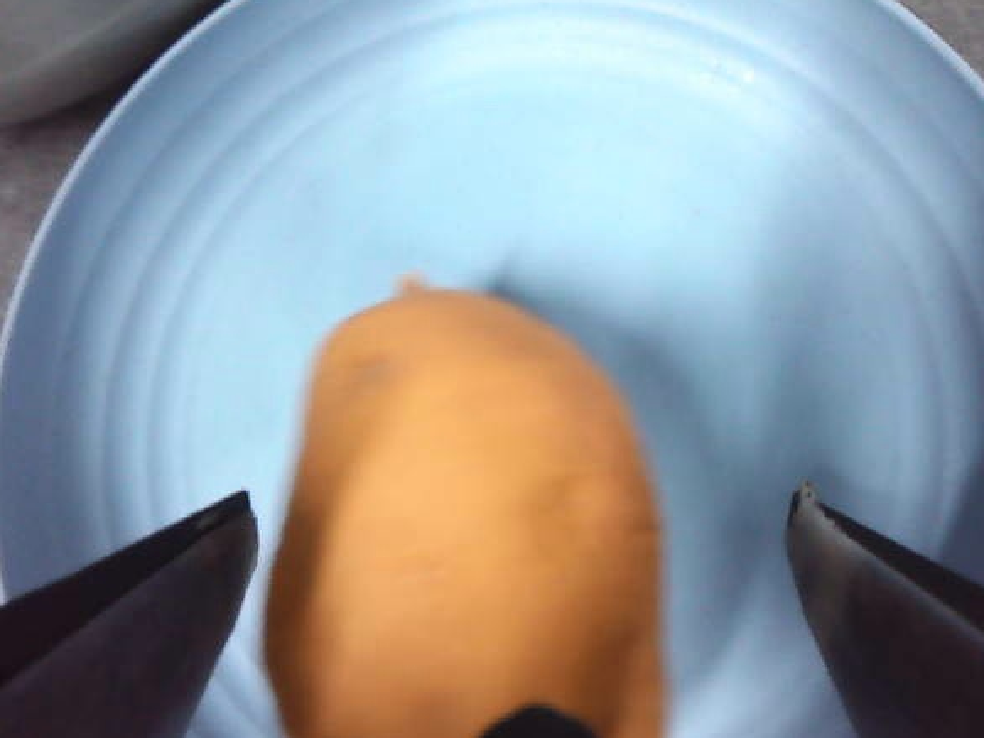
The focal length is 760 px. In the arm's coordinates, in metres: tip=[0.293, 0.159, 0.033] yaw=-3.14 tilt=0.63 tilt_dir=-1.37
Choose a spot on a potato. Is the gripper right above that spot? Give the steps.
Potato: at (470, 520)
Spot straight below the gripper: (524, 512)
Gap right in the image ≈ -0.002 m
Gap up in the image ≈ -0.003 m
Image right, in the arm's axes = (cos(yaw), sin(yaw)) = (cos(-3.14), sin(-3.14)) = (-1.000, -0.002)
Image up, in the arm's axes = (-sin(yaw), cos(yaw)) = (0.002, -1.000)
Move = gap right × image right + gap up × image up = -0.002 × (-1.000, -0.002) + (-0.003) × (0.002, -1.000) = (0.002, 0.003) m
New position = tip + move = (0.293, 0.159) + (0.002, 0.003) = (0.295, 0.162) m
Distance to move = √(0.002² + 0.003²) = 0.004 m
Lined up (within 0.02 m)? 0.004 < 0.02, so yes
